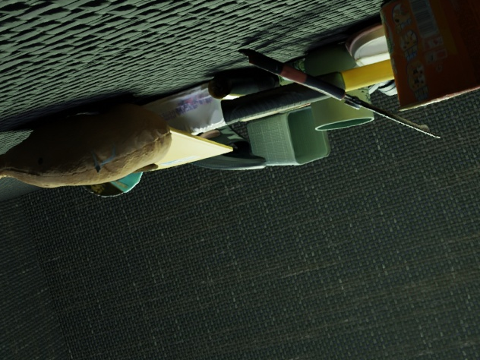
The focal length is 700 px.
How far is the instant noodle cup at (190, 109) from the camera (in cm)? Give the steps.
Edges: (144, 106), (226, 123)
Real size across the line of sight ~ 12.1 cm
Size in the image = sqrt((226 - 144)**2 + (123 - 106)**2) = 84 px
Depth = focal length * real size / size in the image = 700 * 12.1 / 84 = 100.8 cm
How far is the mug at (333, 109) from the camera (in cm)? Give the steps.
Edges: (325, 46), (345, 128)
Real size across the line of sight ~ 11.8 cm
Size in the image = sqrt((345 - 325)**2 + (128 - 46)**2) = 84 px
Depth = focal length * real size / size in the image = 700 * 11.8 / 84 = 98.3 cm
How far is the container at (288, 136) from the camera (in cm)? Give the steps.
Edges: (251, 150), (326, 132)
Real size across the line of sight ~ 13.3 cm
Size in the image = sqrt((326 - 251)**2 + (150 - 132)**2) = 77 px
Depth = focal length * real size / size in the image = 700 * 13.3 / 77 = 120.9 cm
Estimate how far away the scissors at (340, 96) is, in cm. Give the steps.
Edges: (239, 51), (440, 137)
Real size across the line of sight ~ 22.8 cm
Size in the image = sqrt((440 - 239)**2 + (137 - 51)**2) = 219 px
Depth = focal length * real size / size in the image = 700 * 22.8 / 219 = 72.9 cm
